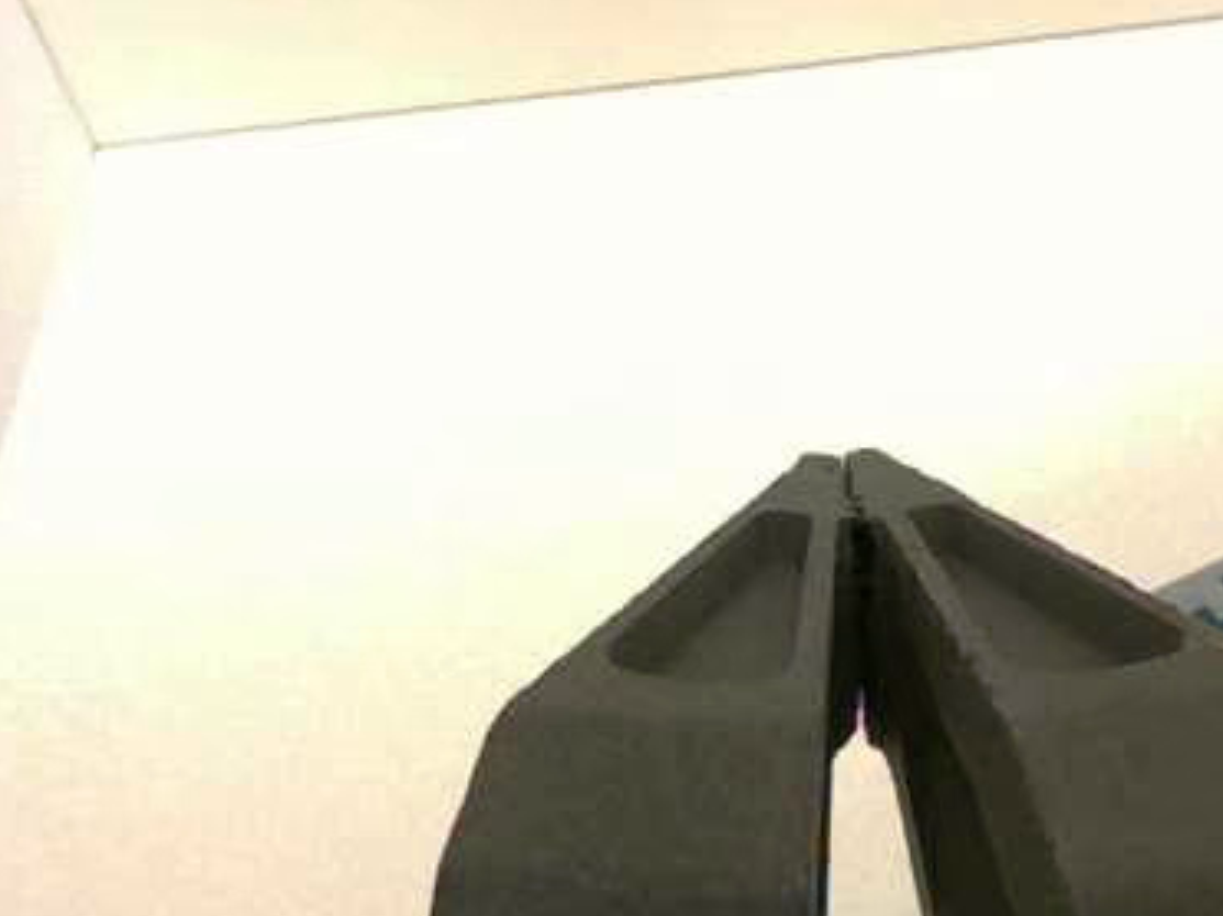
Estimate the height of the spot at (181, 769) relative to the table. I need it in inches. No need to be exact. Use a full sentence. The spot at (181, 769) is 0 inches above the table.
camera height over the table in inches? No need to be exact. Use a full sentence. The lens's height over the table is 17 inches.
